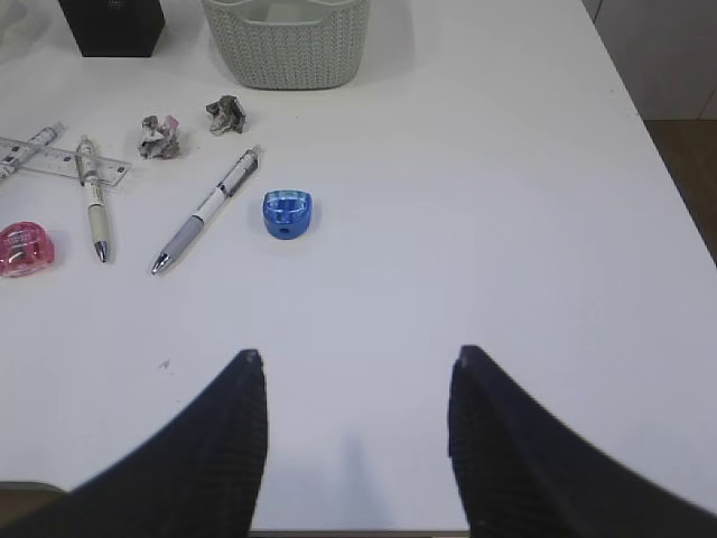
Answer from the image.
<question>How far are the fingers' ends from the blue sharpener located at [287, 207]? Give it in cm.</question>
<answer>31.4 cm</answer>
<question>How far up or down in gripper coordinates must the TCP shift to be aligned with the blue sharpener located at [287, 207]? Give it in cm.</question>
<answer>Down 7.5 cm</answer>
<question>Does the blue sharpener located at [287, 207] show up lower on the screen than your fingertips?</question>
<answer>No</answer>
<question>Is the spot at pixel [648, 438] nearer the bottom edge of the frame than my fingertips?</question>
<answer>Yes</answer>
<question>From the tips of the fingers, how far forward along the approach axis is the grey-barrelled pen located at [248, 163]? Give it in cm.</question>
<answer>35.8 cm</answer>
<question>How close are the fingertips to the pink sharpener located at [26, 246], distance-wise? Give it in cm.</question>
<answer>37.1 cm</answer>
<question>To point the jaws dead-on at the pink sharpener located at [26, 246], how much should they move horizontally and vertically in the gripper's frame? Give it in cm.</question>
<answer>Left 23.4 cm, down 9.2 cm</answer>
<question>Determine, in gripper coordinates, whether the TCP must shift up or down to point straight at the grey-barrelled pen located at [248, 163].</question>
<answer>Down</answer>
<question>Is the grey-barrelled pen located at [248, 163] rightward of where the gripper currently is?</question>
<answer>No</answer>
